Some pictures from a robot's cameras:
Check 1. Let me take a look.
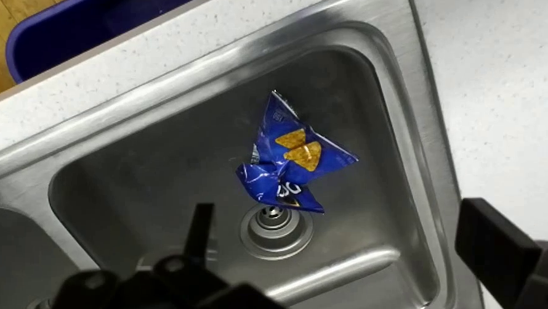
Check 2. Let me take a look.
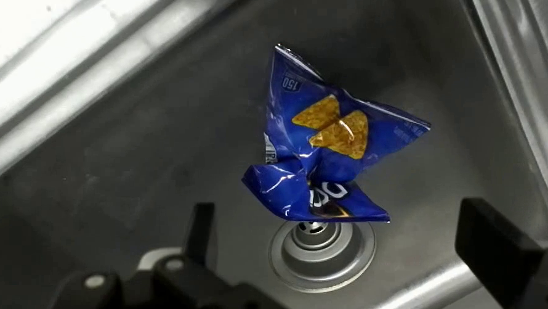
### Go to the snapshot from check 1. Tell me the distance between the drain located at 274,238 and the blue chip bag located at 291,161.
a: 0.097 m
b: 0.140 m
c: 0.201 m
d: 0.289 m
c

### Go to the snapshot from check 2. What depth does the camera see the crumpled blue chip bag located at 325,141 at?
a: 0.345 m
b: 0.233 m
a

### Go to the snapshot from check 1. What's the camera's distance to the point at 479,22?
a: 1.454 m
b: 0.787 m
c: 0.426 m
c

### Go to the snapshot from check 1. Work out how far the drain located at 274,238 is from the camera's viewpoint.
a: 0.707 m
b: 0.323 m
a

